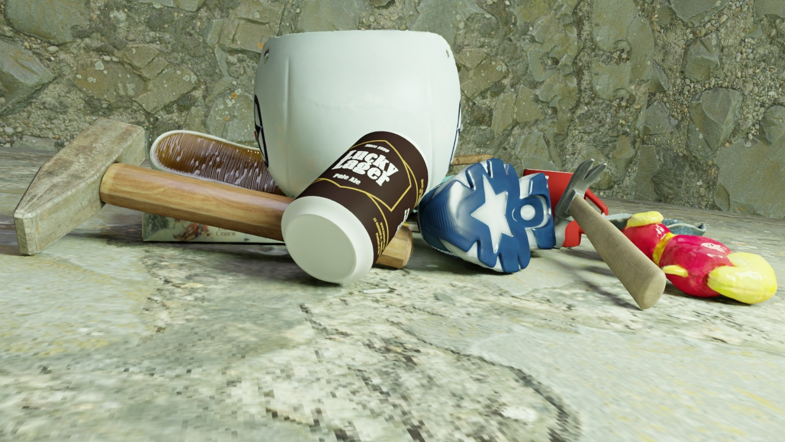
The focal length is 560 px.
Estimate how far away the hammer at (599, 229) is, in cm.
56.2
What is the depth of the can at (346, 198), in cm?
42.6
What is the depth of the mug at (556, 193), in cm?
76.4
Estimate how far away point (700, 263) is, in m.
0.47
